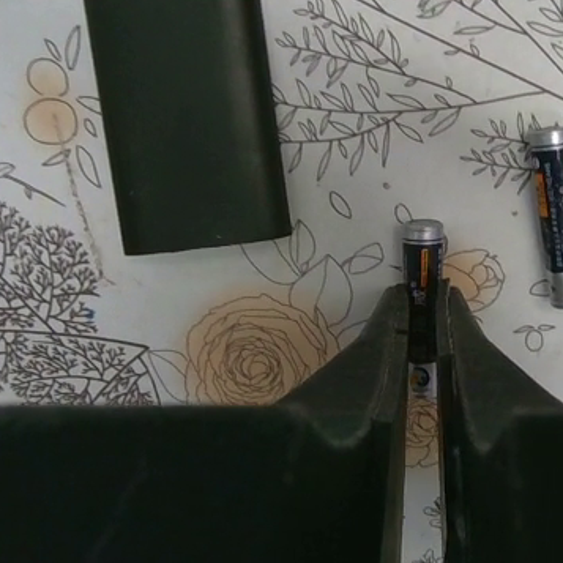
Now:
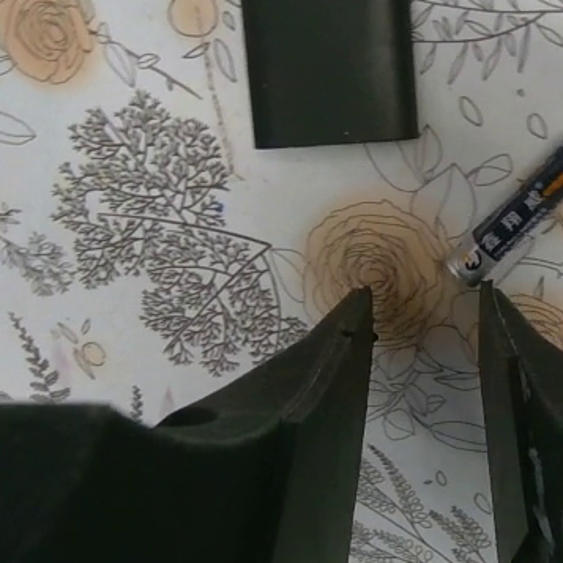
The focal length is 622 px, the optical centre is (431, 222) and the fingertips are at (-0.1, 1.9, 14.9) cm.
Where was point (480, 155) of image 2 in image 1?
[352, 245]
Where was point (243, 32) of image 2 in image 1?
[105, 138]
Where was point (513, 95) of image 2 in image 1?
[379, 188]
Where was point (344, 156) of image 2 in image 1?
[219, 255]
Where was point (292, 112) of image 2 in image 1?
[162, 217]
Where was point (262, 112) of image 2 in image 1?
[130, 216]
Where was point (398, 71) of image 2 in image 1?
[266, 173]
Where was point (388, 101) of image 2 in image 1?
[259, 200]
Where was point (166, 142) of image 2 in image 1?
[27, 251]
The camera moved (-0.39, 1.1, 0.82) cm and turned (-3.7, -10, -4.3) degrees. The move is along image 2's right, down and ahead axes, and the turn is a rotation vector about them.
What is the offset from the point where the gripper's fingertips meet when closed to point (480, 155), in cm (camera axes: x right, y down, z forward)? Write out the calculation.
In image 1: (352, 245)
Lens distortion: small
With the camera's turn undone = (352, 245) rotated by (3.7, 10, 4.3) degrees = (461, 203)
Parallax in y = 203 - 155 = 48 px
Pixels from centre = 203 - 222 = -19 px
Depth = (focal length * move down - pixels from centre * move ahead) / parallax = (622 * 1.1 - (-19) * 0.82) / 48 = (684.2 - (-15.58)) / 48 = 699.78 / 48 = 14.6 cm
Right of the camera = (x - centre x) * depth / focal length = (480 - 431) * 14.6 / 622 = 1.2 cm
Down from the camera = (y - centre y) * depth / focal length = (155 - 222) * 14.6 / 622 = -1.6 cm
From the fingertips = (right, down, depth) - fingertips = (1.2, -1.6, 14.6) - (-0.1, 1.9, 14.9) = (1.3, -3.5, -0.3) cm
If I closed now, would that point be between the fingertips? no
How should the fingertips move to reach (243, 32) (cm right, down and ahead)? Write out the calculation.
In image 1: (105, 138)
Lens distortion: small
With the camera's turn undone = (105, 138) rotated by (3.7, 10, 4.3) degrees = (238, 85)
Parallax in y = 85 - 32 = 53 px
Pixels from centre = 85 - 222 = -137 px
Depth = (focal length * move down - pixels from centre * move ahead) / parallax = (622 * 1.1 - (-137) * 0.82) / 53 = (684.2 - (-112.34)) / 53 = 796.54 / 53 = 15.0 cm
Right of the camera = (x - centre x) * depth / focal length = (243 - 431) * 15.0 / 622 = -4.5 cm
Down from the camera = (y - centre y) * depth / focal length = (32 - 222) * 15.0 / 622 = -4.6 cm
From the fingertips = (right, down, depth) - fingertips = (-4.5, -4.6, 15.0) - (-0.1, 1.9, 14.9) = (-4.4, -6.5, 0.1) cm
If I closed now, would that point be between the fingertips? no
